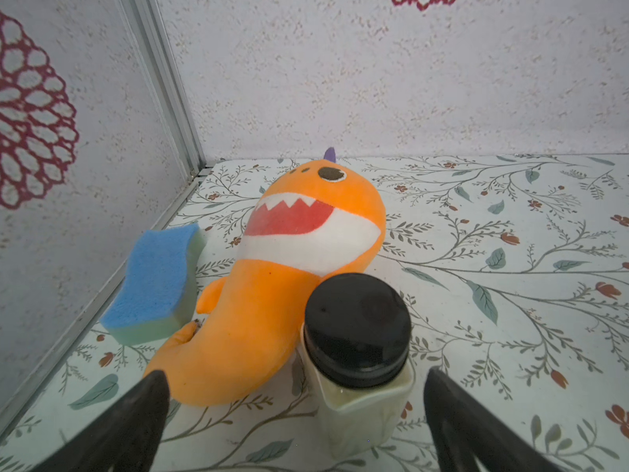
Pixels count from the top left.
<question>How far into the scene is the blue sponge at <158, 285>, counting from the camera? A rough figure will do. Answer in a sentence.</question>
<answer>From where the picture was taken, the blue sponge at <158, 285> is about 9 inches away.</answer>
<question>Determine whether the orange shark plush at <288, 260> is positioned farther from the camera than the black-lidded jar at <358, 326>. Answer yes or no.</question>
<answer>yes</answer>
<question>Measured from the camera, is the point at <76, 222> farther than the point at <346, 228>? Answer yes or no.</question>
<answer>yes</answer>
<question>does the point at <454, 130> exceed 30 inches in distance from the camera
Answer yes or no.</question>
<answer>no</answer>
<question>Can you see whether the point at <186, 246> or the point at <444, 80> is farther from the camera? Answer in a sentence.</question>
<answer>Comparing the point at <444, 80> and the point at <186, 246>, the more distant object is the point at <444, 80>.</answer>
